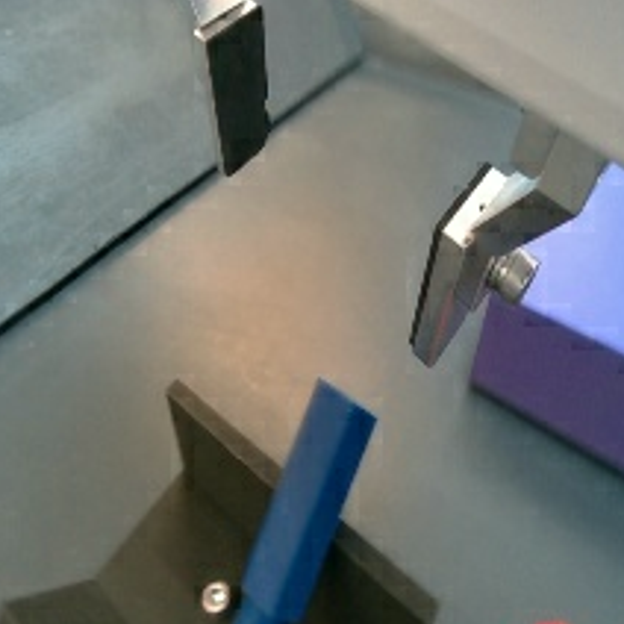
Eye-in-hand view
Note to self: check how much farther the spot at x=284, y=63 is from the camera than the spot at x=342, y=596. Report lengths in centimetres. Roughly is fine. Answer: 29
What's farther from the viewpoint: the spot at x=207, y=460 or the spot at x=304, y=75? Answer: spot at x=304, y=75
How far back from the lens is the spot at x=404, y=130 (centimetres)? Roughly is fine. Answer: 44
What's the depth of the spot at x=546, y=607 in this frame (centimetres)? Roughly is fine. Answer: 19
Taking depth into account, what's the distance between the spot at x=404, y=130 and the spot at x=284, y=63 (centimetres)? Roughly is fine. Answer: 13
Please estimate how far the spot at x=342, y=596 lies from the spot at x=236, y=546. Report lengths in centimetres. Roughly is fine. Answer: 5
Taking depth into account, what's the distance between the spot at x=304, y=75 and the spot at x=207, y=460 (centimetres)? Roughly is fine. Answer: 36
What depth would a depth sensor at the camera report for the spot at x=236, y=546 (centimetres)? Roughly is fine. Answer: 20
